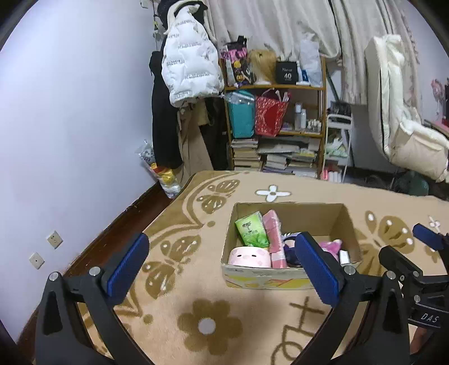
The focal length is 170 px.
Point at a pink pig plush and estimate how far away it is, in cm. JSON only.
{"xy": [249, 257], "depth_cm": 27.3}
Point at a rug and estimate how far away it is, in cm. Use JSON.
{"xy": [207, 325], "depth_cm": 23.8}
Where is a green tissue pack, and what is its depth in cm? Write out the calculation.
Pixel: (251, 230)
Endpoints: (241, 238), (264, 228)
Apparent size = √((264 − 241)² + (238 − 228)²) = 25 px
Actual size ≈ 5.2 cm
Distance from the camera = focal length × actual size / apparent size = 170 × 5.2 / 25 = 35.4 cm
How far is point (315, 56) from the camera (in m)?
0.756
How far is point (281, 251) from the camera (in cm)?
27.1
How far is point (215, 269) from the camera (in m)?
0.347
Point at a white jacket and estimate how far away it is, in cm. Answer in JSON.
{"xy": [190, 70], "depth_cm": 77.5}
